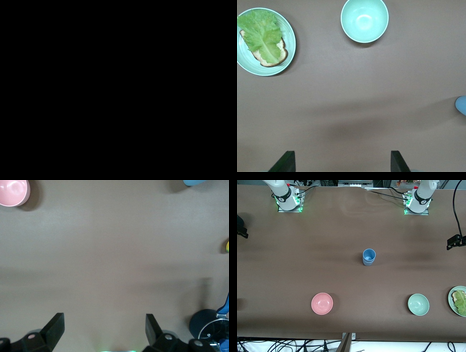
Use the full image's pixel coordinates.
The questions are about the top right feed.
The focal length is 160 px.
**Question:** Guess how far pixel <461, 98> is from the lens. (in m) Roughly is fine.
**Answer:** 0.52 m

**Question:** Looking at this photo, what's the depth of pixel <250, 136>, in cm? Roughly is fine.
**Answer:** 55 cm

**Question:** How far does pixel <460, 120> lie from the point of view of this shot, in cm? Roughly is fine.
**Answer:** 54 cm

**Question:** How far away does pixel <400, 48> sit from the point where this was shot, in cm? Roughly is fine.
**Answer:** 52 cm

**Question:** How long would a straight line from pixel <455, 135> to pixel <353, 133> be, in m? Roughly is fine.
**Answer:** 0.36 m

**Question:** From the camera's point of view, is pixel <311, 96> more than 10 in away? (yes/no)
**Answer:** yes

